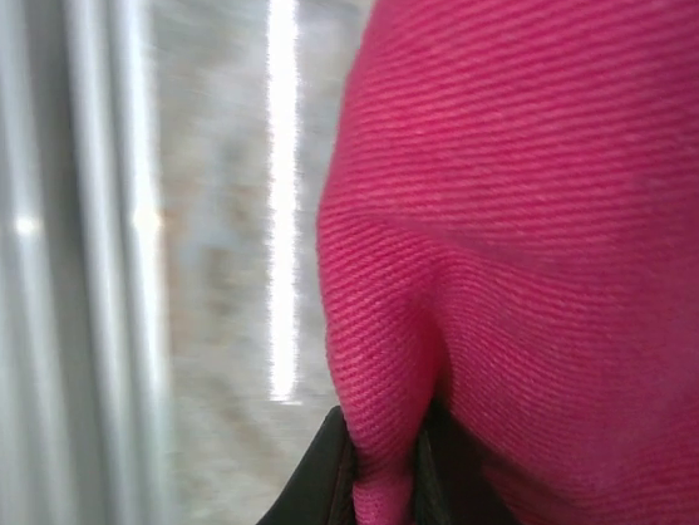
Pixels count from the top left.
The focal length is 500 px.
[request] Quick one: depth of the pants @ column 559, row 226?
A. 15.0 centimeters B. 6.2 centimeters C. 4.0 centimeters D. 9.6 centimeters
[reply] B
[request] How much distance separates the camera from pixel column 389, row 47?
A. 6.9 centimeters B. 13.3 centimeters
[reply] A
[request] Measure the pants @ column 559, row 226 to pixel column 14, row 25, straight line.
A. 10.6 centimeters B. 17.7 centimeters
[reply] B
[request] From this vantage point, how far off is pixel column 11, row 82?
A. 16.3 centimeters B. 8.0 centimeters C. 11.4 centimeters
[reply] A
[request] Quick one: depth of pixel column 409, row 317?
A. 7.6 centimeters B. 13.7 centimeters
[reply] A
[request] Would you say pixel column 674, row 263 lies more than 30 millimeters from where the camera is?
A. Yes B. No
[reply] A
